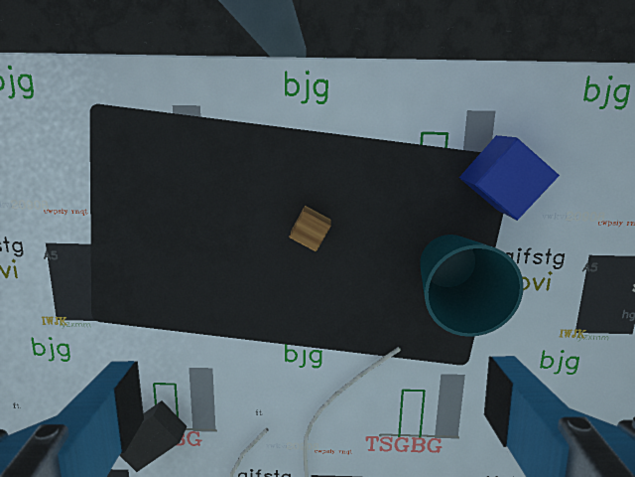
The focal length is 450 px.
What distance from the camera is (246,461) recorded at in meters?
0.522

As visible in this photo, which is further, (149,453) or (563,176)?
(149,453)

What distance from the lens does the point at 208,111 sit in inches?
16.60

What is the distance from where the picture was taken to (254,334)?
47.9cm

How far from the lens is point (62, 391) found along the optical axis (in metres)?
0.502

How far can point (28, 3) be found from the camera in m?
1.174

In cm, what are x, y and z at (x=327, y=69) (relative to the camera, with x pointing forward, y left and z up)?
(41.0, -0.9, 15.4)

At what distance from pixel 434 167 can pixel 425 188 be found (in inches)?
0.84

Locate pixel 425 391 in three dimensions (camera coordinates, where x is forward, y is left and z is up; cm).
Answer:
(49.4, -11.8, -16.7)

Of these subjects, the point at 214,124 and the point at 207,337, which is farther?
the point at 207,337

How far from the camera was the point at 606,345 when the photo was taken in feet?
1.560

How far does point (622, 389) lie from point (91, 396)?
0.551 metres

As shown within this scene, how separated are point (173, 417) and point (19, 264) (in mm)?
229

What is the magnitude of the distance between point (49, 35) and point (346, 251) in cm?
118.4

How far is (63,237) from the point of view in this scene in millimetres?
456

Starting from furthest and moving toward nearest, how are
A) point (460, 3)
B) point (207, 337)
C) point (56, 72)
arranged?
point (460, 3) > point (207, 337) > point (56, 72)

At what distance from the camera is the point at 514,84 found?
410mm
